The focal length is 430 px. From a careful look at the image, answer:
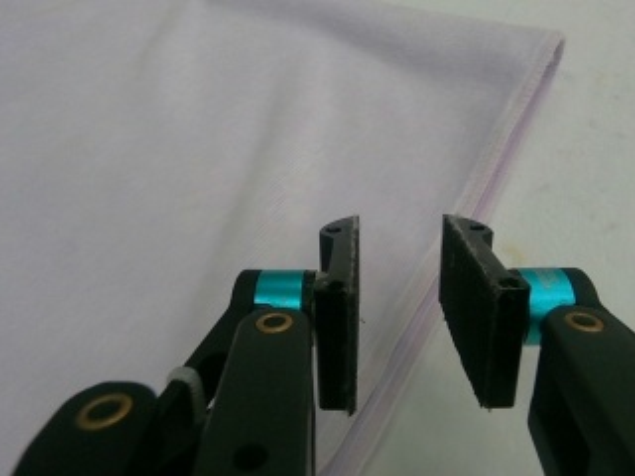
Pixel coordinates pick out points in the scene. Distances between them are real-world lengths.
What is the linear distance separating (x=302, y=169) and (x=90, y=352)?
10.1cm

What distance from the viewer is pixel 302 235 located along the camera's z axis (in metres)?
0.163

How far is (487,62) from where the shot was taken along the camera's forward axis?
0.199 metres

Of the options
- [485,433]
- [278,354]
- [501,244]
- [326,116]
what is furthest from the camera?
[326,116]

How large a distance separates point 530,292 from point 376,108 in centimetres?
14.2

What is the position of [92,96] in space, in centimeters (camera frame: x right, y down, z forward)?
(-11.5, -7.3, 23.1)

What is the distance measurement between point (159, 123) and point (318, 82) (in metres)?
0.078

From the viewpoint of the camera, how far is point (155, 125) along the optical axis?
210 mm

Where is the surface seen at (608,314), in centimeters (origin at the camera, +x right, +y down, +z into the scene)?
(4.7, 1.3, 6.6)

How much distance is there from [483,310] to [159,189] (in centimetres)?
15.1

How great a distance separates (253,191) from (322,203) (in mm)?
30

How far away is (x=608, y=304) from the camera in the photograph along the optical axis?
129 mm

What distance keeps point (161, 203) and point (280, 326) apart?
0.424 ft

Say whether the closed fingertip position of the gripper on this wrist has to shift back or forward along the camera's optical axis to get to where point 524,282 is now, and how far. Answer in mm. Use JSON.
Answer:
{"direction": "back", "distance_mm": 40}

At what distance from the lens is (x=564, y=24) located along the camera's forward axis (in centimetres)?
20.6

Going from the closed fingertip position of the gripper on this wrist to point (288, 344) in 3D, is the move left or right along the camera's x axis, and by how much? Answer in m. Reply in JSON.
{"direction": "left", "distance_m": 0.023}

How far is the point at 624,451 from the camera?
4.4 cm

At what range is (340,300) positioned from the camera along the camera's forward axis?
0.074 meters

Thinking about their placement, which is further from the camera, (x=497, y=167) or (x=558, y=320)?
(x=497, y=167)

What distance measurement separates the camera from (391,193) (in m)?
0.166

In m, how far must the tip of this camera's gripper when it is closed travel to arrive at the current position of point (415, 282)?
0.037

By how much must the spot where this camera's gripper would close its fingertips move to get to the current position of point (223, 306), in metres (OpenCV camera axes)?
(-0.051, 0.017, 0.041)

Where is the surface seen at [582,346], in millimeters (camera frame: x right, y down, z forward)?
(39, 16, 59)

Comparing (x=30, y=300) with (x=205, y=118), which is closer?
(x=30, y=300)

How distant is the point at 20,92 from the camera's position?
0.243 meters

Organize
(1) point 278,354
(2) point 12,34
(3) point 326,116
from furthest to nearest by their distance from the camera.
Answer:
(2) point 12,34, (3) point 326,116, (1) point 278,354

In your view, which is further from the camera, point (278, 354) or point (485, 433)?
point (485, 433)
